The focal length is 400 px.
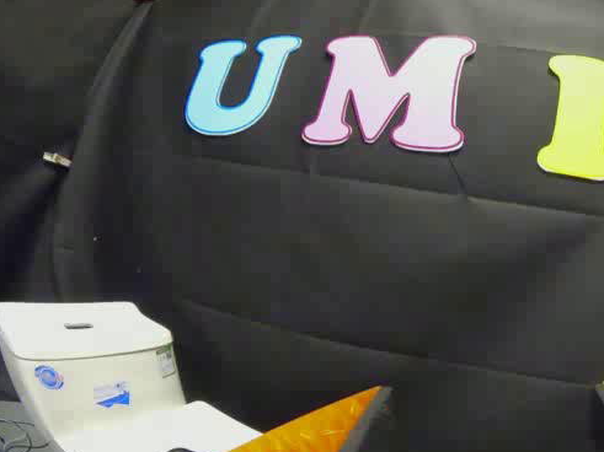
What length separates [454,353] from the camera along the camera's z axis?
0.685m

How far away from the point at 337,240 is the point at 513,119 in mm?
452

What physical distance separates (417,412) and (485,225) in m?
0.451

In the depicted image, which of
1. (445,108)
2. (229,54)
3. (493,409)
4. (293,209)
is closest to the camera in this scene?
(493,409)

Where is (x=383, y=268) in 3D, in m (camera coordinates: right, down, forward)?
(0.157, 0.095, 0.775)

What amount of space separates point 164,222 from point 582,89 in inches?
43.06

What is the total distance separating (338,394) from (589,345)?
0.521 m

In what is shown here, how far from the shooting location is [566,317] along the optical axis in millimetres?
590

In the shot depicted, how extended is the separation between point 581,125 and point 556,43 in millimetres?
243

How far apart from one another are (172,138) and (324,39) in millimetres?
528

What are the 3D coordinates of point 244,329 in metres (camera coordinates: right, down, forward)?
(-0.152, 0.264, 0.916)

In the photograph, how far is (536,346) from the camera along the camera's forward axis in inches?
24.01

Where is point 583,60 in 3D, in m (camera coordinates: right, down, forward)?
(0.542, -0.413, 0.621)

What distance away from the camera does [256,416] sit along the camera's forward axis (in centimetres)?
88.6

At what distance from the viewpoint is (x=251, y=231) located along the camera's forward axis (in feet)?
3.081

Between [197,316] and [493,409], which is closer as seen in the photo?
[493,409]

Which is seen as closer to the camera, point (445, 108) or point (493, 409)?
point (493, 409)

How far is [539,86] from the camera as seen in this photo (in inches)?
26.18

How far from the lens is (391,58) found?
839 millimetres

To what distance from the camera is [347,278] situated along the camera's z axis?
809 millimetres

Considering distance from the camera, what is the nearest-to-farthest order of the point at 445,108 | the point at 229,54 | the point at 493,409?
the point at 493,409 < the point at 445,108 < the point at 229,54

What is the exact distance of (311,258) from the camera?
2.800 ft

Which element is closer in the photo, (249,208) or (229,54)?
(249,208)
